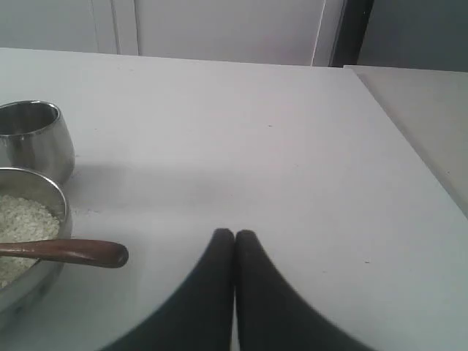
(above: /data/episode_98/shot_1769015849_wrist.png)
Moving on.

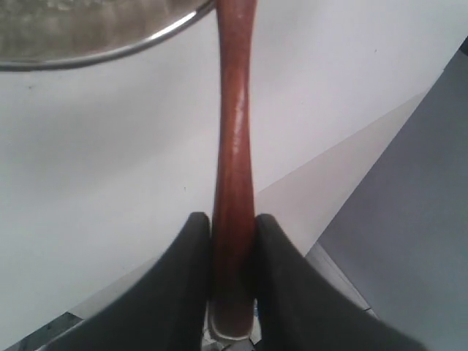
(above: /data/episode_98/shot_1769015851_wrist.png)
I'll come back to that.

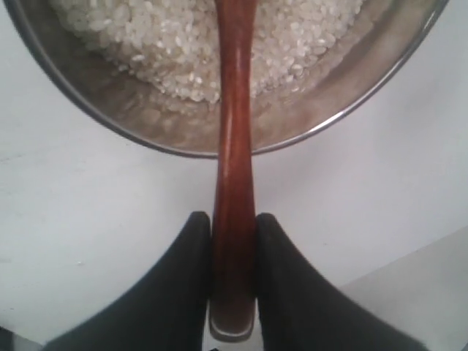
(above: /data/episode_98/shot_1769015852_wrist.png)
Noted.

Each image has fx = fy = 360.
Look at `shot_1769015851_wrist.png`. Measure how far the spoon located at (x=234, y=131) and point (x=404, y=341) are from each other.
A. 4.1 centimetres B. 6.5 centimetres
B
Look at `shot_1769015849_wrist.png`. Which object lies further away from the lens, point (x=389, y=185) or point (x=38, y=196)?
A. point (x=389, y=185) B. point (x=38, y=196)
A
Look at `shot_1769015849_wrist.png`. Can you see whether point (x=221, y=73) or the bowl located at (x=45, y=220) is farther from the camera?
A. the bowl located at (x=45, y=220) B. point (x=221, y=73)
B
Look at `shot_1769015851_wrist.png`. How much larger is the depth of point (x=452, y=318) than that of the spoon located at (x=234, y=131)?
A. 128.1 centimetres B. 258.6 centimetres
A
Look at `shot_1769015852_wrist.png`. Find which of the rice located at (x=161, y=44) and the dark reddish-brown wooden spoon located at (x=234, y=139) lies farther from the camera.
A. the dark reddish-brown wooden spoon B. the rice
B
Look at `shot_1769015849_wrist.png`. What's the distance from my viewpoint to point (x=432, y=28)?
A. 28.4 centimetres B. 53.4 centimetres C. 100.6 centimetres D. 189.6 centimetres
C
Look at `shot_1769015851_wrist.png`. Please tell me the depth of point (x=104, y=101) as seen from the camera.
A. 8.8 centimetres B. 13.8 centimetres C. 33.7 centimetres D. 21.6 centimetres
D
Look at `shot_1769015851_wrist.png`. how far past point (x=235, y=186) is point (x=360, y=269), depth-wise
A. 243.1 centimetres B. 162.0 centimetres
B
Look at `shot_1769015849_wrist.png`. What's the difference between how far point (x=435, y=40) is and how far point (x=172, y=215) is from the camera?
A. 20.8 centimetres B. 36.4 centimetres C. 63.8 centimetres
C
